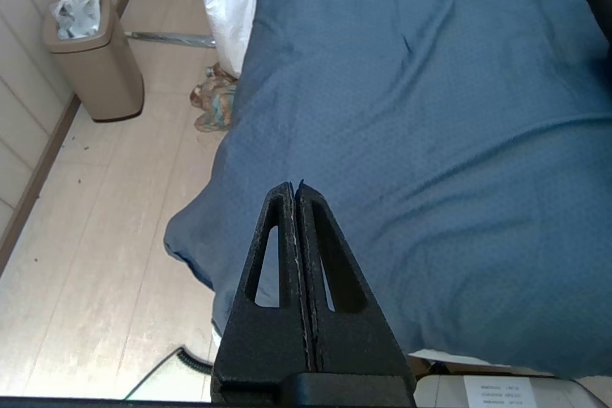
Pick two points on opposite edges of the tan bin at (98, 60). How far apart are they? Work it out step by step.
Actual size ≈ 21.8 cm
Edge pixels: (65, 74), (129, 49)
Size in the image = √((129 − 65)² + (74 − 49)²) = 69 px
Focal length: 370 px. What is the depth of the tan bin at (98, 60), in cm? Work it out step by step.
Distance from the camera = focal length × actual size ÷ size in the image = 370 × 21.8 ÷ 69 = 116.9 cm
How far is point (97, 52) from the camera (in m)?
1.099
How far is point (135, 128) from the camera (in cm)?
135.4
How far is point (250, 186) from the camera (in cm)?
39.0
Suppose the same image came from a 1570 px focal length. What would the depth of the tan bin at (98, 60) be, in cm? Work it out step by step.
Distance from the camera = focal length × actual size ÷ size in the image = 1570 × 21.8 ÷ 69 = 496.0 cm
